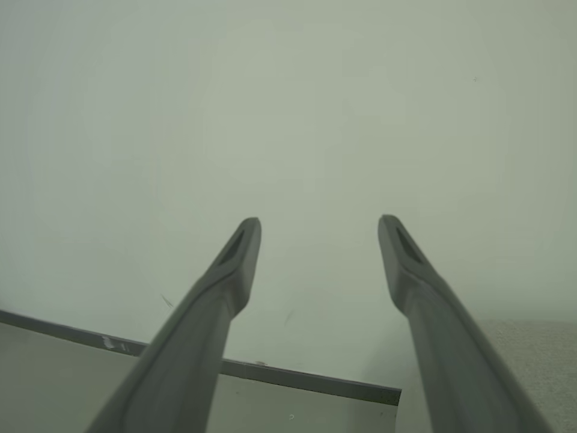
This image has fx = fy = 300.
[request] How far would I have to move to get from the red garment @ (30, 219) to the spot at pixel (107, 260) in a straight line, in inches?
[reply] Not in the image.
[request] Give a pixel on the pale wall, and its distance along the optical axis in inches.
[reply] (303, 119), 15.4 inches
